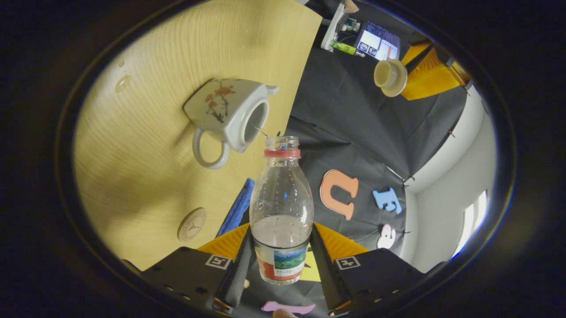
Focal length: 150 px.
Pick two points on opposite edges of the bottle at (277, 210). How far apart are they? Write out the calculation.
Physical size ≈ 5.2 cm
Edge pixels: (249, 210), (313, 210)
Size in the image = 313 − 249 = 64 px
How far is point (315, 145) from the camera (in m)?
0.780
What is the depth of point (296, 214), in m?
0.106
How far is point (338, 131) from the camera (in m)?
0.822
